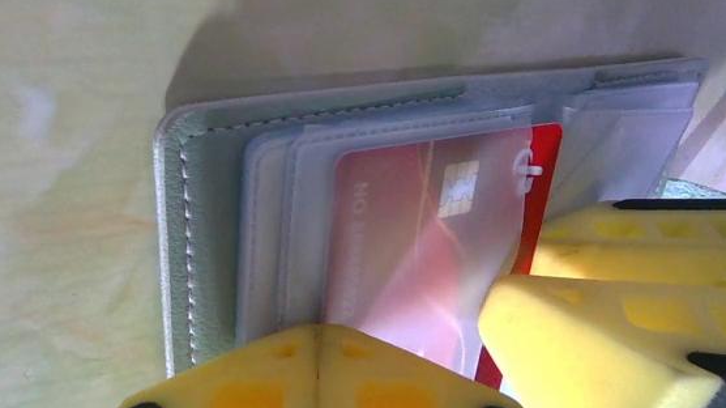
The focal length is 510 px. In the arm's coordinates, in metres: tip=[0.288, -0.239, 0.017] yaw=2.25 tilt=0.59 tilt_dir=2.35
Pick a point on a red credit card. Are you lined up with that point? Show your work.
Red credit card: at (426, 212)
Spot straight below the gripper: (317, 319)
Error right in the image ≈ 0.021 m
Error up in the image ≈ 0.018 m
Image right, in the arm's axes = (cos(yaw), sin(yaw)) = (cos(2.25), sin(2.25)) = (-0.628, 0.778)
Image up, in the arm's axes = (-sin(yaw), cos(yaw)) = (-0.778, -0.628)
Move = error right × image right + error up × image up = 0.021 × (-0.628, 0.778) + 0.018 × (-0.778, -0.628) = (-0.027, 0.005) m
New position = tip + move = (0.288, -0.239) + (-0.027, 0.005) = (0.261, -0.234) m
Distance to move = √((-0.027)² + 0.005²) = 0.027 m
Lined up (within 0.02 m)? 0.027 ≥ 0.02, so no
